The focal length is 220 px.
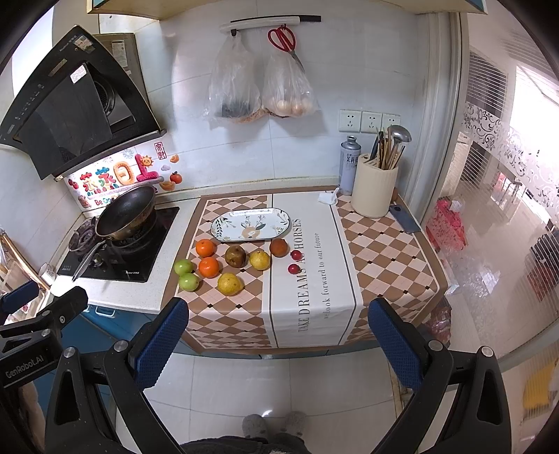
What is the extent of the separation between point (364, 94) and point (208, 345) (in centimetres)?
110.2

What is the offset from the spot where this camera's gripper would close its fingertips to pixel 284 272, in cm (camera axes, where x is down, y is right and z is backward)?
(6.7, 1.8, -49.1)

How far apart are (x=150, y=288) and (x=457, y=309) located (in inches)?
61.13

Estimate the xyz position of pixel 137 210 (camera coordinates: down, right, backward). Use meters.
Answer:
(-0.115, -0.612, -0.796)

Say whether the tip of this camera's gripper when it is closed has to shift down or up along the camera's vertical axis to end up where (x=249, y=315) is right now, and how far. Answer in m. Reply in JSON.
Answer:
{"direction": "down", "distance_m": 0.170}

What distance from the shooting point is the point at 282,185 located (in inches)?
36.22

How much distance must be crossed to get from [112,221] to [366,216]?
104.8 cm

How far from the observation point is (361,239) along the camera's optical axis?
2.252 feet

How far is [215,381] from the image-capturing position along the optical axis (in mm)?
1020

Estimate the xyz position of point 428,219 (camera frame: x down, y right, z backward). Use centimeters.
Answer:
(-7.5, 66.9, -78.7)

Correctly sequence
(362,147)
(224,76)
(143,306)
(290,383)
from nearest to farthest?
(224,76) < (143,306) < (362,147) < (290,383)

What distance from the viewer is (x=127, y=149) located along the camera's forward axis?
740mm

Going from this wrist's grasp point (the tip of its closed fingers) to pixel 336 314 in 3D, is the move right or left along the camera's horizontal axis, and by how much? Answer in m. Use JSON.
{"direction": "right", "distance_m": 0.158}

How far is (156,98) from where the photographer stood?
604 mm

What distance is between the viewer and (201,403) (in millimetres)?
916

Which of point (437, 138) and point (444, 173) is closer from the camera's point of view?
point (437, 138)

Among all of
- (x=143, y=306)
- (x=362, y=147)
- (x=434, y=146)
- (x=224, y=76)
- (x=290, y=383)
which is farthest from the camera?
(x=290, y=383)

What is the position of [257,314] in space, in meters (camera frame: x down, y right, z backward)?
(0.205, -0.054, -0.541)

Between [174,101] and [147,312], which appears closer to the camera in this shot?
[147,312]

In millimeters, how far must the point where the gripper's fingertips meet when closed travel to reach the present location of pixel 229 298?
483

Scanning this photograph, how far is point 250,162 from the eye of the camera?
848 mm

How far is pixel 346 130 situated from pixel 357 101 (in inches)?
5.11

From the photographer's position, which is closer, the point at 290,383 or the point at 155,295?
the point at 155,295

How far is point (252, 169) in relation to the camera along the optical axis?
0.87 metres

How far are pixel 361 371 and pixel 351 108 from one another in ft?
4.35

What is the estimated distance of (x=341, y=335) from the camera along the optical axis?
0.64 m

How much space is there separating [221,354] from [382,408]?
3.273 ft
